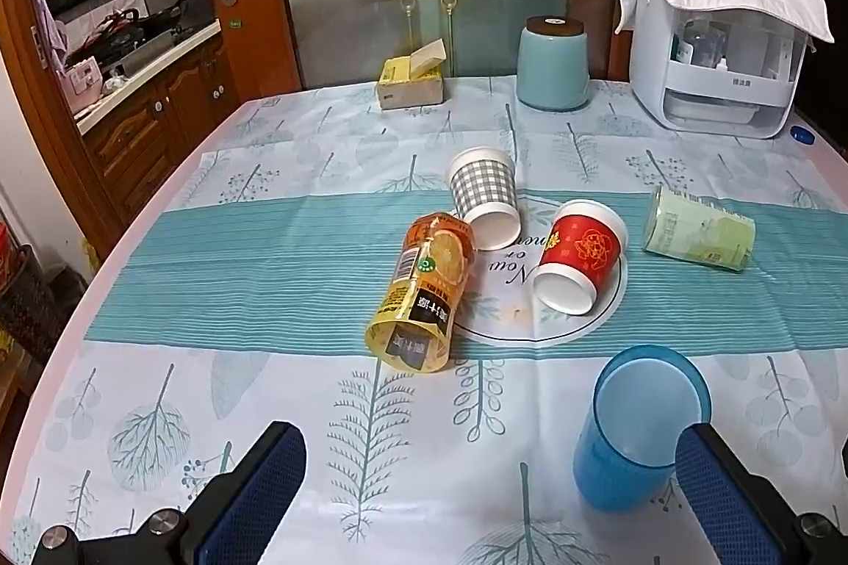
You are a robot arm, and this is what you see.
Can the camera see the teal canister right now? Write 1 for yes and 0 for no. 1
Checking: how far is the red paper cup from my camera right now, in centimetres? Approximately 34.7 cm.
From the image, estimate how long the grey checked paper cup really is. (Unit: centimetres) Approximately 10.5 cm.
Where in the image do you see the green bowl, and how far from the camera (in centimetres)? Can't see any green bowl.
